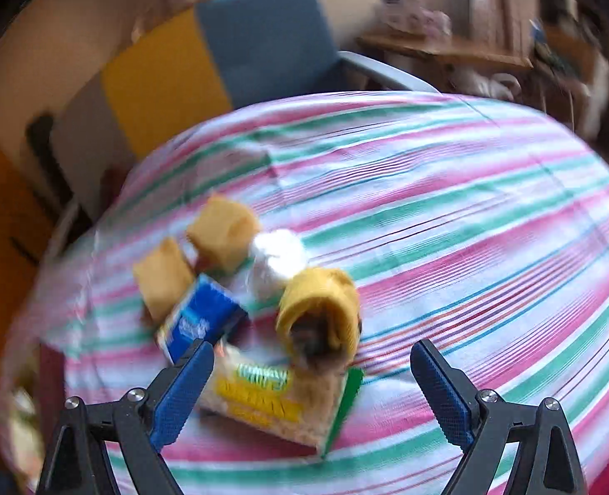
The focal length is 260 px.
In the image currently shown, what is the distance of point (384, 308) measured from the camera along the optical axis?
175mm

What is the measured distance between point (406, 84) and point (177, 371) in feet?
1.884

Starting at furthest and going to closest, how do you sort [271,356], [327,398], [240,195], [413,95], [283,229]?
[413,95]
[240,195]
[283,229]
[271,356]
[327,398]

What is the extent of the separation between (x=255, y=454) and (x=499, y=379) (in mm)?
175

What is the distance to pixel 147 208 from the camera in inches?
12.88

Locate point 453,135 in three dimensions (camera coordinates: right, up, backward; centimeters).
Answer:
(19.2, 15.1, -27.1)

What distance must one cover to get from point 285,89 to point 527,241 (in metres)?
0.758

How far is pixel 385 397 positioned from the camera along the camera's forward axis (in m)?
0.137

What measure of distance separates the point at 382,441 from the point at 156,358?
202mm

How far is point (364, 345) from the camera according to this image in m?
0.162

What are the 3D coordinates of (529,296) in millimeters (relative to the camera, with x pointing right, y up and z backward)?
(177, -35, -140)

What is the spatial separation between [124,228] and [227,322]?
28.7 centimetres

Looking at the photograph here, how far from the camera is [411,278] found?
183mm

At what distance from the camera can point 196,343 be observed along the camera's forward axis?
0.100m

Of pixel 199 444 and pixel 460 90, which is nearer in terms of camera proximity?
pixel 199 444

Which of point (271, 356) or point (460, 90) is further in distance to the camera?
point (460, 90)

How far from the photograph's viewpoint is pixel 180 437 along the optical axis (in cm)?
14.5

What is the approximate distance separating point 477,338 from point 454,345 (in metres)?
0.019

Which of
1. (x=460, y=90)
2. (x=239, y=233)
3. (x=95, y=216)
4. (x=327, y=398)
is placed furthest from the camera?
(x=95, y=216)

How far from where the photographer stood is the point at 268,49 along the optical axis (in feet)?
1.958

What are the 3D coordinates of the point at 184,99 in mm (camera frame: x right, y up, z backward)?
(-375, 470, -645)

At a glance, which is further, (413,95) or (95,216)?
(95,216)

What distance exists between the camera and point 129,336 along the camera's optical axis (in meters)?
0.216
